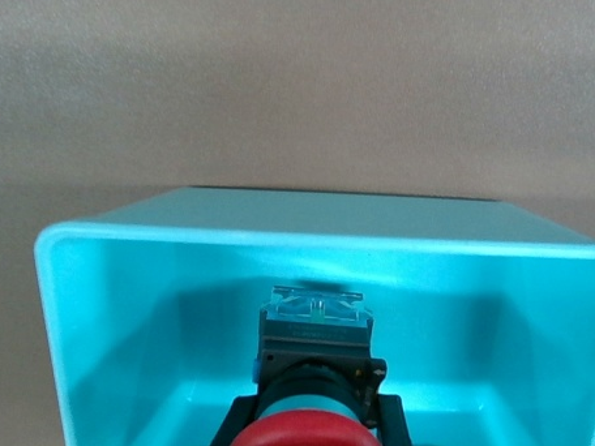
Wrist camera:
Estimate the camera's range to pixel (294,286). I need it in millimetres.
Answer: ~196 millimetres.
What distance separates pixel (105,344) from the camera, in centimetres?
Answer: ~15.0 centimetres.
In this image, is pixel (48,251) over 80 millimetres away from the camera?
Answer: Yes.
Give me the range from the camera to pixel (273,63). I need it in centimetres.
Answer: ~17.4 centimetres.
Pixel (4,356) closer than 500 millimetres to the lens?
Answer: Yes.
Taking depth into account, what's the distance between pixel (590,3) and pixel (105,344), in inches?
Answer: ~7.3 inches.
